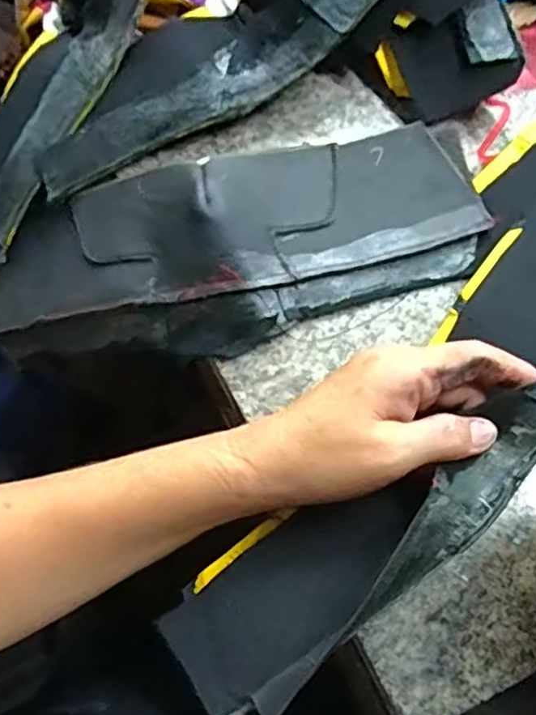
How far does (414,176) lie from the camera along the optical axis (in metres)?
0.401

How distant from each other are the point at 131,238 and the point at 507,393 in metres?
0.224

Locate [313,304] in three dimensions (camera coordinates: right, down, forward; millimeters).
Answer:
(26, -28, 370)

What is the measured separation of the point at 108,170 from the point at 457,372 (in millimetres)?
242

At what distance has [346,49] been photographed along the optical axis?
444mm

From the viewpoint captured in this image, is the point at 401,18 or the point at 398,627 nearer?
the point at 398,627

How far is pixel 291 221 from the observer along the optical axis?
0.384m

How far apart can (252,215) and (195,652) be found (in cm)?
23.4

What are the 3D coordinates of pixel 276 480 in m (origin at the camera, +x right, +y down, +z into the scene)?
(0.004, 0.056, 0.280)

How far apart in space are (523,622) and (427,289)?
19.2cm

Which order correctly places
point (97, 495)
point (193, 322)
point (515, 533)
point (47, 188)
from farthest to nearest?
point (47, 188)
point (193, 322)
point (515, 533)
point (97, 495)

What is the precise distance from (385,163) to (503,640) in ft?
0.911

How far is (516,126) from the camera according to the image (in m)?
0.438

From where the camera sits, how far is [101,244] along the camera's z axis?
0.389 metres

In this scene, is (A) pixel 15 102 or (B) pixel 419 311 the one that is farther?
(A) pixel 15 102

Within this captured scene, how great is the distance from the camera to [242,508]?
290mm

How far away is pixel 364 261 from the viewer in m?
0.384

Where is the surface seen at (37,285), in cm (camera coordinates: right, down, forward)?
(-14.1, -4.1, 40.1)

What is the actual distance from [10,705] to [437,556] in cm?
34.4

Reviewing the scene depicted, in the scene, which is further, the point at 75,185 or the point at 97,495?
the point at 75,185

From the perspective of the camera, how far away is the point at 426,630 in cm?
30.0

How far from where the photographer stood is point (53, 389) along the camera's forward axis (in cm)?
52.1

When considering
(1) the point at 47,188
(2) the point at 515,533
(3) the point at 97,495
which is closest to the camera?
(3) the point at 97,495
